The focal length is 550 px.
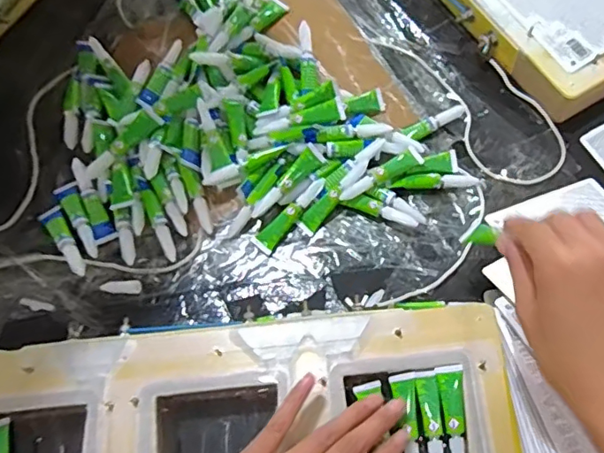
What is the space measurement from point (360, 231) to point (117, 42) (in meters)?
0.317

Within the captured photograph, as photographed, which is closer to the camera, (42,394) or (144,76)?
(42,394)

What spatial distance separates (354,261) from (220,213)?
0.127 m

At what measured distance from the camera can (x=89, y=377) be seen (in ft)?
1.359

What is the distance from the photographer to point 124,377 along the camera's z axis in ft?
1.348

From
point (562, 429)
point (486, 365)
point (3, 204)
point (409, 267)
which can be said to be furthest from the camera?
point (3, 204)

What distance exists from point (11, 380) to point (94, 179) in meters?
0.183

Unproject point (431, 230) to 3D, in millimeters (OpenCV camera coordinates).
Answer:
(115, 4, 474)

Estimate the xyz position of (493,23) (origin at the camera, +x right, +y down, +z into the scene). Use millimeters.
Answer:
(185, -193, 527)

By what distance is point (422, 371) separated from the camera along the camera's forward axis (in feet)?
1.280

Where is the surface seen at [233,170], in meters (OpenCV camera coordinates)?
(-0.056, -0.046, 0.493)

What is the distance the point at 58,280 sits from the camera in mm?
493

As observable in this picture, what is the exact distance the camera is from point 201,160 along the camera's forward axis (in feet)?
1.650

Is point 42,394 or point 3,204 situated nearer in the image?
point 42,394

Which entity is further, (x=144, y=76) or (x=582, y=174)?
(x=144, y=76)

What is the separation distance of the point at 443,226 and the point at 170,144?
253 mm

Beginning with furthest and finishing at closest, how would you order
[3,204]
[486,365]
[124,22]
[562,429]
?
[124,22] → [3,204] → [486,365] → [562,429]

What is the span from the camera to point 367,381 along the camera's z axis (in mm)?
394

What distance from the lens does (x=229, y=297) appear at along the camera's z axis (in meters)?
0.476

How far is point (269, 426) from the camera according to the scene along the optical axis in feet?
1.149

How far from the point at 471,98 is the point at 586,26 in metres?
0.122

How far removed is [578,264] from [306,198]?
26.1 cm

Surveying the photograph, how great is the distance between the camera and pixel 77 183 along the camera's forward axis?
52.2 centimetres
